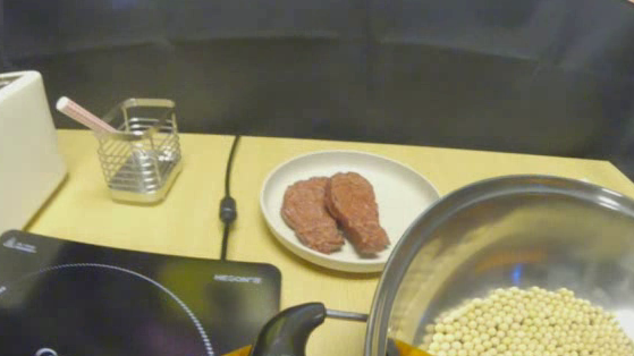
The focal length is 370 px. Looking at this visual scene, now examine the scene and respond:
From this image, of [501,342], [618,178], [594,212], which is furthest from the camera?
[618,178]

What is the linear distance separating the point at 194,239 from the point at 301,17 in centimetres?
39.4

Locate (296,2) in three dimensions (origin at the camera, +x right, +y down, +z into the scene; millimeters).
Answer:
(-33, -301, 492)

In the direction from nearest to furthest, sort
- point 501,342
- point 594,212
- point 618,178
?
point 501,342, point 594,212, point 618,178

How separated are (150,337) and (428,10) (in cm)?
59.5

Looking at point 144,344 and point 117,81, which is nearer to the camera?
point 144,344

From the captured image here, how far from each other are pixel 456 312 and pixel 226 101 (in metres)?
0.508

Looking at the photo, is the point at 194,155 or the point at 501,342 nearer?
the point at 501,342

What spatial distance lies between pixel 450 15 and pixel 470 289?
0.501m

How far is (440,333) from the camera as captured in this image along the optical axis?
19.0 cm

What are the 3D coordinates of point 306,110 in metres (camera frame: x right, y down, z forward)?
(-0.018, -0.129, 0.599)

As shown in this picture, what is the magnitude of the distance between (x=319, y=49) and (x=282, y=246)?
14.03 inches

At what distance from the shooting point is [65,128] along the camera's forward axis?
571mm

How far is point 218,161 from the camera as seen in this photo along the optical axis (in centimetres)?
51.1

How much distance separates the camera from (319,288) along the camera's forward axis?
12.67 inches

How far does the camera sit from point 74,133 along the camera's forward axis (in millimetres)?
553

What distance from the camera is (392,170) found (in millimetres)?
477

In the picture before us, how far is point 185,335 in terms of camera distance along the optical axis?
0.204m

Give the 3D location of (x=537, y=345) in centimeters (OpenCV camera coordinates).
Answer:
(13.7, 12.1, 17.5)

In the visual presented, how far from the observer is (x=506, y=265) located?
0.217m

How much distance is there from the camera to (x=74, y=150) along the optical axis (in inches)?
19.66

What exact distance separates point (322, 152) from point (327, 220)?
0.134m
